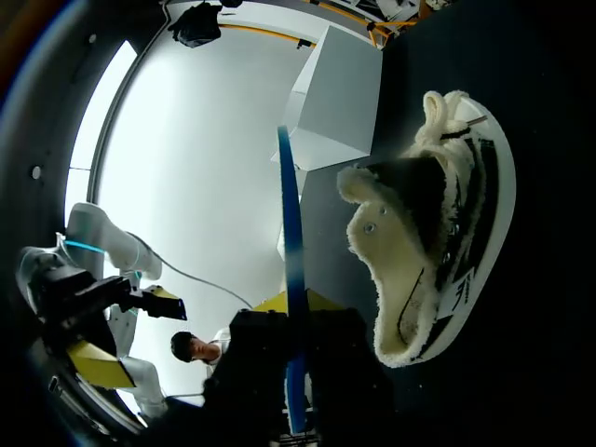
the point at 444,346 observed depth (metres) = 0.11
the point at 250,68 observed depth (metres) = 1.23
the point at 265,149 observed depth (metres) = 1.35
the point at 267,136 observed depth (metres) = 1.35
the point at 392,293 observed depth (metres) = 0.15
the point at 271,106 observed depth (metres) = 1.32
